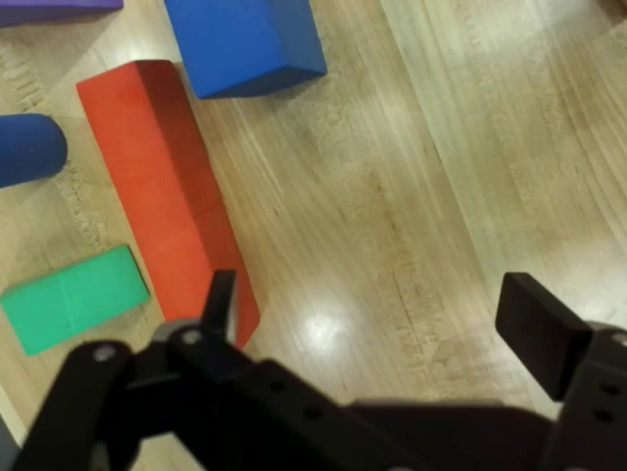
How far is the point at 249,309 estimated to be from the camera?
0.884ft

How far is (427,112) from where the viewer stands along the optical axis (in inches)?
9.15

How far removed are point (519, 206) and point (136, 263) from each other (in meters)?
0.21

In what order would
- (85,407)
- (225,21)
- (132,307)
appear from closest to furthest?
(85,407), (225,21), (132,307)

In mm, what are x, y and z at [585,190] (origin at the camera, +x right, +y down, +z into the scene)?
(124, -21, 228)

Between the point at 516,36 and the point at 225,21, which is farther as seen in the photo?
the point at 516,36

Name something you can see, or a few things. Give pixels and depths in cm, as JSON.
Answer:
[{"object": "green block", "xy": [74, 301], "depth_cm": 26.2}, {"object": "long red block", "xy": [157, 189], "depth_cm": 23.2}]

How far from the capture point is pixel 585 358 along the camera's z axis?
10.6 cm

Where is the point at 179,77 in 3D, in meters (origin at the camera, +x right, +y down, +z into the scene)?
(-0.071, -0.084, 0.250)

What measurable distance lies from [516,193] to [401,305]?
0.264ft

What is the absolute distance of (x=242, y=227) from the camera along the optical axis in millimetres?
270

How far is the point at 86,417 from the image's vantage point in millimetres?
84

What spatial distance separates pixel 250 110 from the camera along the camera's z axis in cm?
25.0

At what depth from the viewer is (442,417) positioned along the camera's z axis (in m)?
0.09

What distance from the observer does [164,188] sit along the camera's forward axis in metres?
0.23

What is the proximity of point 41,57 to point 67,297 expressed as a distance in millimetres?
137

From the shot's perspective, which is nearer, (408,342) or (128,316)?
(408,342)

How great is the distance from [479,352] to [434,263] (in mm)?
54
